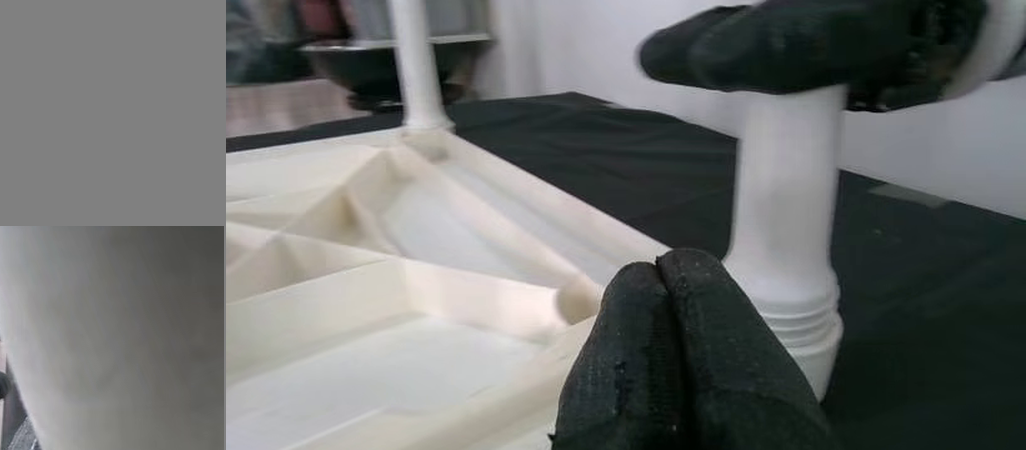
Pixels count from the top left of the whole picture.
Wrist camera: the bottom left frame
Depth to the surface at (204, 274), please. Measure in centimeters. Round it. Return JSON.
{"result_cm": 4}
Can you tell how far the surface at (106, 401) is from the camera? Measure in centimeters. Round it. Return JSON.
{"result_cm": 6}
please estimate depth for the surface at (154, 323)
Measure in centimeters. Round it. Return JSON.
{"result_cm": 5}
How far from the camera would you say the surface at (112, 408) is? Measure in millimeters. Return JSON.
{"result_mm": 57}
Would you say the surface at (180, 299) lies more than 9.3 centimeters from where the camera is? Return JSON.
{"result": false}
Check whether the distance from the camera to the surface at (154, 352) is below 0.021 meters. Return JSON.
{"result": false}
